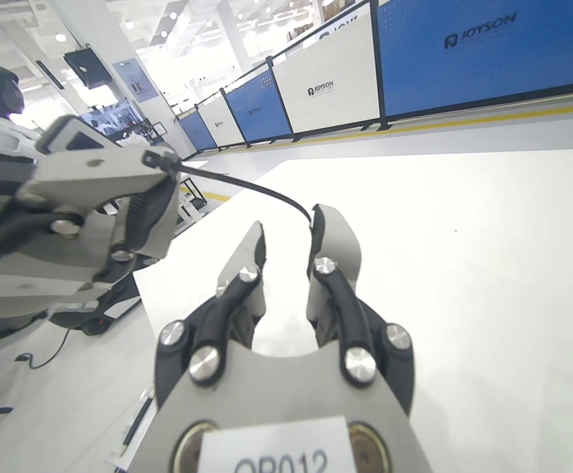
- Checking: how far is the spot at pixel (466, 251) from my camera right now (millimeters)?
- approx. 243 mm
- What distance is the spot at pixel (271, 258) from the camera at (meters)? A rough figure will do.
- approx. 0.36 m
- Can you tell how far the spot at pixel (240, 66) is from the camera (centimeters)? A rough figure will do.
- approx. 455 cm
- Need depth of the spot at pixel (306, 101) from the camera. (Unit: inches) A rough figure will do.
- approx. 102 in
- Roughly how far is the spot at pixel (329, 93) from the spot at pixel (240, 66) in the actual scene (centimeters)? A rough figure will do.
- approx. 337 cm
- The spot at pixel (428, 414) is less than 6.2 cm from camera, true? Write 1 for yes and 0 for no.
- 0
